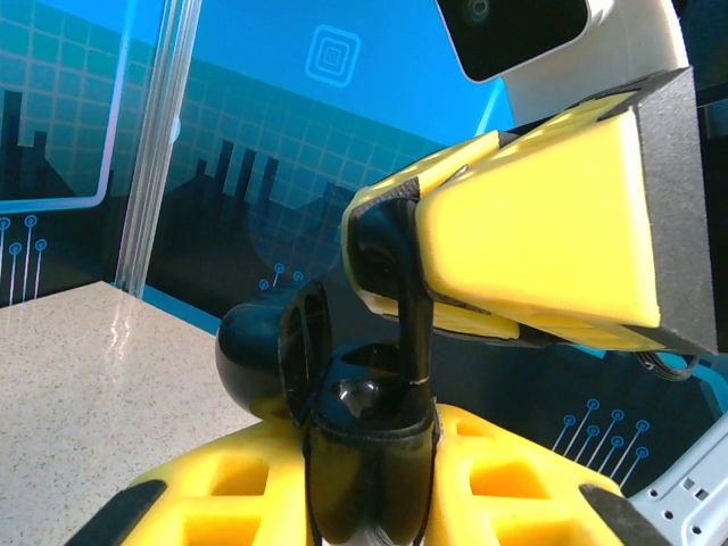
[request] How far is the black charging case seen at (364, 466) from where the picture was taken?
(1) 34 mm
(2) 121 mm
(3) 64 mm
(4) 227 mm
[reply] (3) 64 mm
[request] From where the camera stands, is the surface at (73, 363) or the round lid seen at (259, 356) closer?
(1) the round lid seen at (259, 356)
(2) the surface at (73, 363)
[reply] (1) the round lid seen at (259, 356)
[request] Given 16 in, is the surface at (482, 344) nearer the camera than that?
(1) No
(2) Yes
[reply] (1) No
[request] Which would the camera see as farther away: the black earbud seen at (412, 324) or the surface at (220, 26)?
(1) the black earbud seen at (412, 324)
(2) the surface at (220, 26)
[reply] (2) the surface at (220, 26)
